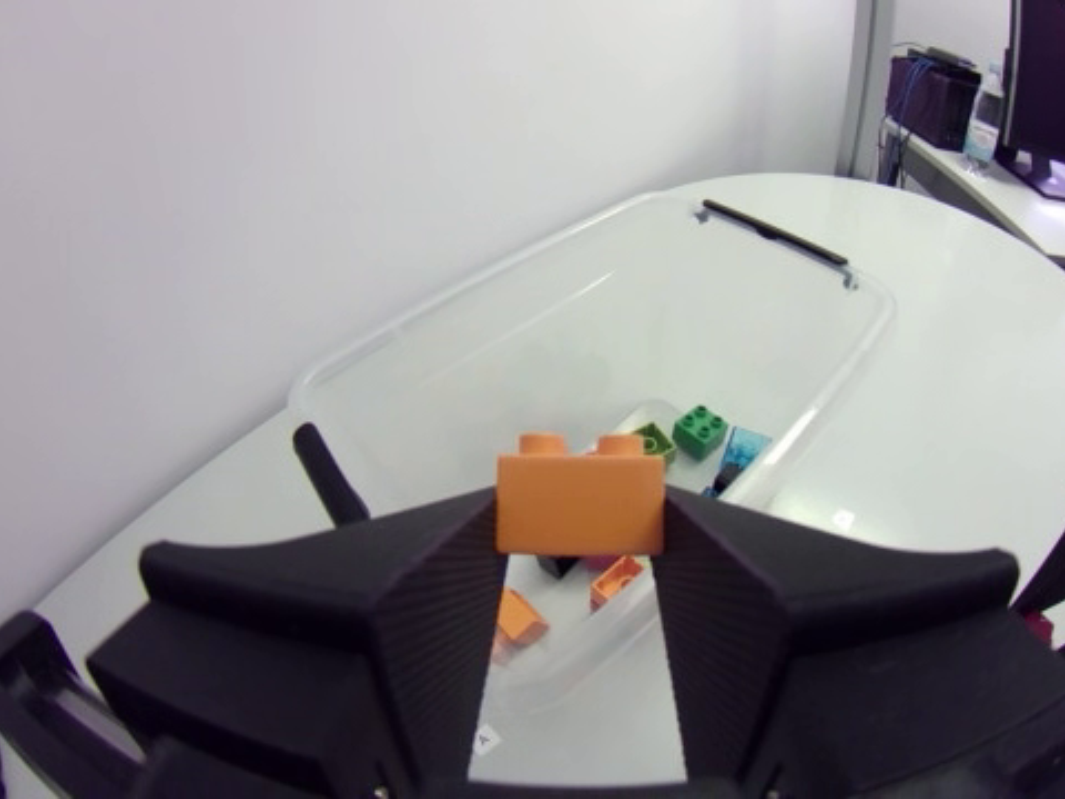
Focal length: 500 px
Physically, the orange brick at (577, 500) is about three centimetres in length.
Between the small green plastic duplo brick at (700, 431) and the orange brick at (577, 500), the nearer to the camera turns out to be the orange brick.
